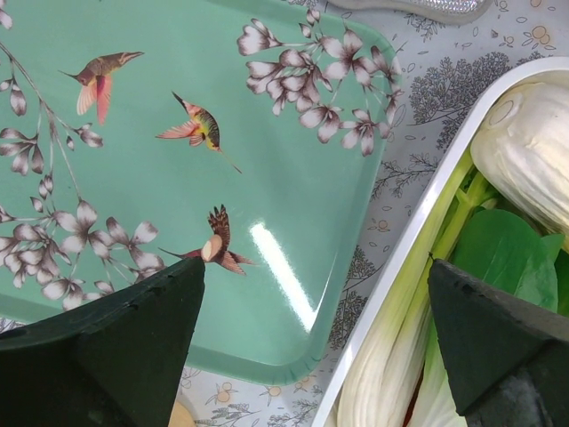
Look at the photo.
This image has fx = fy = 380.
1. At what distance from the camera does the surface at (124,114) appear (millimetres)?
327 millimetres.
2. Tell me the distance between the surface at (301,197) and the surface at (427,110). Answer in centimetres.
12.7 centimetres.
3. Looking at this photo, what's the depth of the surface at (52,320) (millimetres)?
91 millimetres.
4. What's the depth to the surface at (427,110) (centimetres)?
31.0 centimetres.
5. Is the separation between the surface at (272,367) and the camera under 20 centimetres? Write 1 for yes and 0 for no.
0
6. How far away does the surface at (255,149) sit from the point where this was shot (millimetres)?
321 millimetres.
